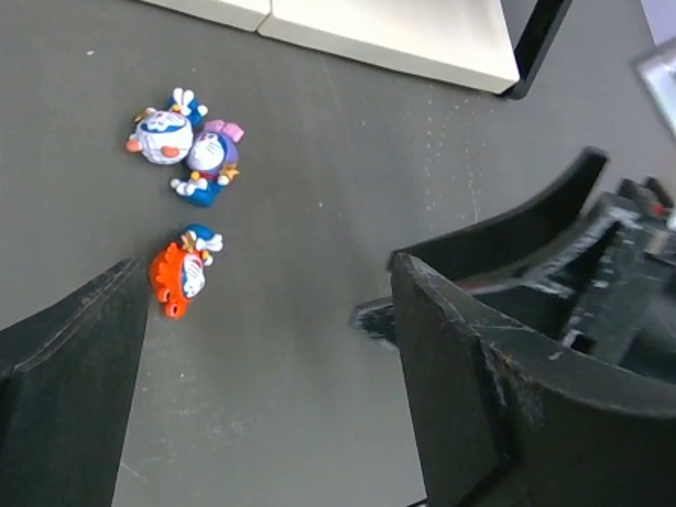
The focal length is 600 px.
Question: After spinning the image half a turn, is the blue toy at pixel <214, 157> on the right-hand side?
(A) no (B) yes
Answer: B

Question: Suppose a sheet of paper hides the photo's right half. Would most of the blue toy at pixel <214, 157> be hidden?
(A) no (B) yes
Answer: A

